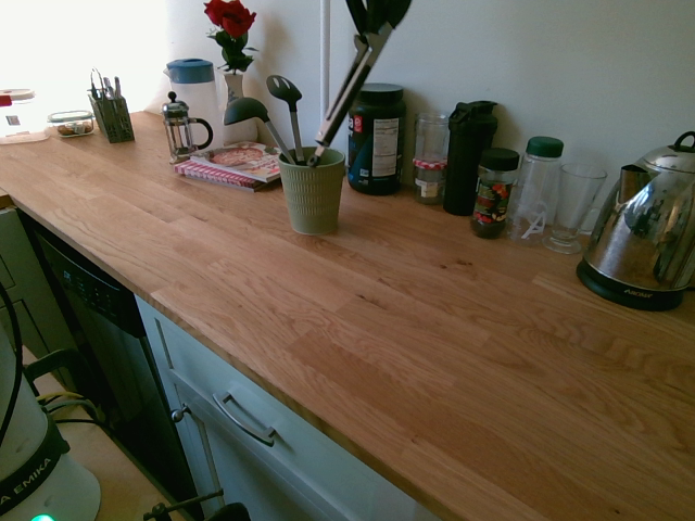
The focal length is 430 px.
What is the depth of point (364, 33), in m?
0.630
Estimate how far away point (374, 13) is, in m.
0.597
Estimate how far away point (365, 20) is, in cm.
61.9
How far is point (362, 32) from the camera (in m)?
0.631
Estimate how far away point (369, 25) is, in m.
0.615
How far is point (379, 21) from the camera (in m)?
0.608
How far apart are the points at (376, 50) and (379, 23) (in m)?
0.037
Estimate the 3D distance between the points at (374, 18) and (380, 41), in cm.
3.7
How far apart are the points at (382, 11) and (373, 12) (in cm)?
1.6
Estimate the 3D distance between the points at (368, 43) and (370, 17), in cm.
4.2
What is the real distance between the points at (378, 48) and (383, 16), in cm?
4.2
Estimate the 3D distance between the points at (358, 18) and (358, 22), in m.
0.005
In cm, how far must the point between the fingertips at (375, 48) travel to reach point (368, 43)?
1.3
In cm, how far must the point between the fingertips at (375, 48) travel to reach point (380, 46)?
1.3
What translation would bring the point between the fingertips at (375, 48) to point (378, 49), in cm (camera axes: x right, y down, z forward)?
0.4, 0.7, -1.1
